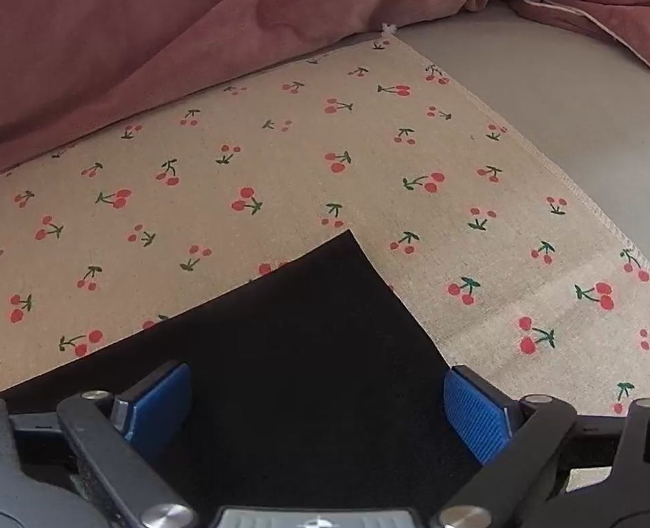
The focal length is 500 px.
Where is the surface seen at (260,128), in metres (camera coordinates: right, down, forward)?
(-0.025, -0.053, 0.192)

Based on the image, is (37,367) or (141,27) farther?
(141,27)

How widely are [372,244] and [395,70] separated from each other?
0.108 metres

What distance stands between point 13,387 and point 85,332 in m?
0.027

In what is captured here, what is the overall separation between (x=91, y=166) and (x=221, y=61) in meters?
0.084

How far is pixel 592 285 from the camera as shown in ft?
0.473

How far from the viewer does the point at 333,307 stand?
140mm

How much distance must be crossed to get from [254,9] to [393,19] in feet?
0.249

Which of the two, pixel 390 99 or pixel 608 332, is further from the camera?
pixel 390 99

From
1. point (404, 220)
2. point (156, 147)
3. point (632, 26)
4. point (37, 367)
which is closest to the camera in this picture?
point (37, 367)

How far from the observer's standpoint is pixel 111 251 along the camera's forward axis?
15.1cm

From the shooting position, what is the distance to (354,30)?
24.2cm

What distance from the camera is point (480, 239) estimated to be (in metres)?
0.155

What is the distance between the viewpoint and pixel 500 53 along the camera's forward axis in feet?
0.781

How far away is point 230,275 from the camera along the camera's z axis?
146 millimetres

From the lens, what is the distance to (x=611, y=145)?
192 millimetres

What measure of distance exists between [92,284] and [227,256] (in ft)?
0.142

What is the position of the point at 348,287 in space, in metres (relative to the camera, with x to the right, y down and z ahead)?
(0.007, 0.007, 0.143)

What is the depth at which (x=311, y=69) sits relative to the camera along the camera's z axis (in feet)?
0.725

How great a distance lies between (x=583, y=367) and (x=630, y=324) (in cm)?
2.6

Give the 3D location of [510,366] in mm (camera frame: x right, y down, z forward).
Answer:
(50, 27, 127)

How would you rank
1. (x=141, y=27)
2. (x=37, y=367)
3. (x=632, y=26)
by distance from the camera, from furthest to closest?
(x=632, y=26) > (x=141, y=27) > (x=37, y=367)

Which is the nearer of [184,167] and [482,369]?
[482,369]
